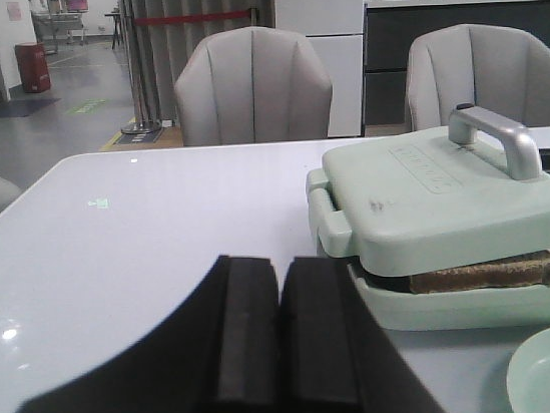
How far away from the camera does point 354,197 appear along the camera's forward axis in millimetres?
424

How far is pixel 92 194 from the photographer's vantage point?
0.743 metres

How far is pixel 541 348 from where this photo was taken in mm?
364

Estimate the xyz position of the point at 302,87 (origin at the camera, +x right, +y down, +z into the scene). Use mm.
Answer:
(75, -329, 1345)

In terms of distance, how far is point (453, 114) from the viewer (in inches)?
18.45

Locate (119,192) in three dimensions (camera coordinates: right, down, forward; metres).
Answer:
(-0.232, -0.021, 0.741)

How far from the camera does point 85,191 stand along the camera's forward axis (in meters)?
0.753

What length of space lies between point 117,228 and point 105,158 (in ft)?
1.022

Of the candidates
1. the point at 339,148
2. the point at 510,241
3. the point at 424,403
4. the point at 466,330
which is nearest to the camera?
the point at 424,403

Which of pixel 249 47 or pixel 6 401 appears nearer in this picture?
pixel 6 401

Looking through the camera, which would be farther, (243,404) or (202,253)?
(202,253)

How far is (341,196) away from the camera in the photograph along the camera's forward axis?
1.476ft

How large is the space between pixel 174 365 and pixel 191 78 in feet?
4.800

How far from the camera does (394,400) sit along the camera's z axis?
7.2 cm

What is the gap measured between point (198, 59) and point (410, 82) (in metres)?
0.625

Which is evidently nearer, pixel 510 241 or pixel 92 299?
pixel 510 241

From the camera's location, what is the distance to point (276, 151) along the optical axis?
887 millimetres

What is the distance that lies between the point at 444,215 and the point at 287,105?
1.117 m

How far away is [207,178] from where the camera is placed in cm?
78.0

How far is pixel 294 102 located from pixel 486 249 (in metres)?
1.094

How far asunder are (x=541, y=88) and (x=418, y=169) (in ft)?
3.627

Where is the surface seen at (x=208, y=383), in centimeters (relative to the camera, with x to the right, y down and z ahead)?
(-1.0, 2.6, 7.6)

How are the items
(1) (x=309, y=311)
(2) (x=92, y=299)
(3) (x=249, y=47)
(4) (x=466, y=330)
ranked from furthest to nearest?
(3) (x=249, y=47), (2) (x=92, y=299), (4) (x=466, y=330), (1) (x=309, y=311)
